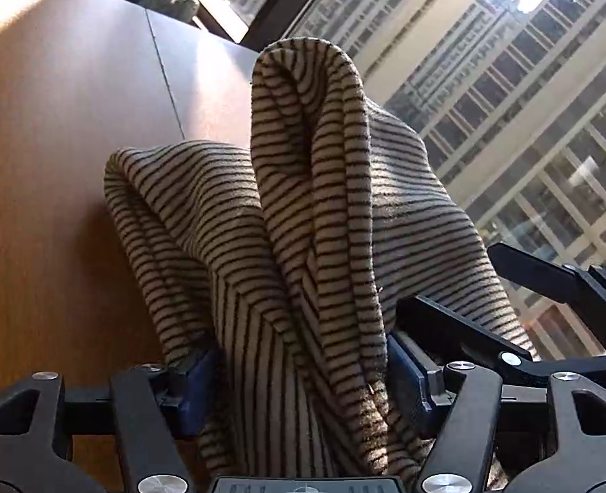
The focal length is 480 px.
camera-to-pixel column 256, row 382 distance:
12.2 cm
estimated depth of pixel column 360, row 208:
12.2 cm
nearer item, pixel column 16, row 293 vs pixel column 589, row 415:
pixel column 589, row 415
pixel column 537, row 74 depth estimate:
92.5 cm
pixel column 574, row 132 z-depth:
89.4 cm
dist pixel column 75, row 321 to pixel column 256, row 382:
6.5 cm
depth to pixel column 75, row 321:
14.2 cm
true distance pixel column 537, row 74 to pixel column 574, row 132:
15.3 cm
